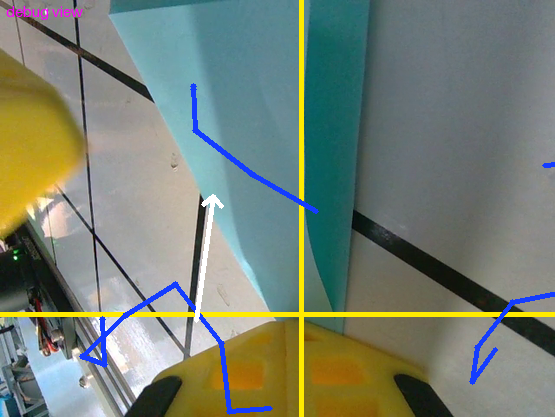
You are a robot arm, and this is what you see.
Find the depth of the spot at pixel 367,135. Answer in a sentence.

The estimated depth of the spot at pixel 367,135 from the camera is 64 millimeters.

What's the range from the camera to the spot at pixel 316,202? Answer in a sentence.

Relative to the camera, the spot at pixel 316,202 sits at a depth of 75 millimeters.

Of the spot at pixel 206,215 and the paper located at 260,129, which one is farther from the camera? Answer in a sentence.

Comparing the spot at pixel 206,215 and the paper located at 260,129, the more distant object is the spot at pixel 206,215.

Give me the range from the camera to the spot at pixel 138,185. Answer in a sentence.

Judging by eye, the spot at pixel 138,185 is 141 millimeters from the camera.

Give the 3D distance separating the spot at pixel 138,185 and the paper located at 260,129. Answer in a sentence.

The spot at pixel 138,185 and the paper located at 260,129 are 81 millimeters apart.

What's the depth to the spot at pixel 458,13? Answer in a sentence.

The spot at pixel 458,13 appears at a camera distance of 49 millimeters.

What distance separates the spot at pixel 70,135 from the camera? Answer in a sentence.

Seen from the camera, the spot at pixel 70,135 lies at a depth of 69 millimeters.

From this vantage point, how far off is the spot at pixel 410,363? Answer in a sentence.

The spot at pixel 410,363 lies at roughly 70 millimeters from the camera.

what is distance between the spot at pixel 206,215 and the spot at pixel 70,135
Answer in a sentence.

Measured point to point, the spot at pixel 206,215 and the spot at pixel 70,135 are 48 millimeters apart.

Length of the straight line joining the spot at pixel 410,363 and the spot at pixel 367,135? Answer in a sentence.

As the crow flies, the spot at pixel 410,363 to the spot at pixel 367,135 is 47 millimeters.

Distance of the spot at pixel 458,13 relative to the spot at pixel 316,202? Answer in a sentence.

The segment joining the spot at pixel 316,202 and the spot at pixel 458,13 has a length of 41 millimeters.

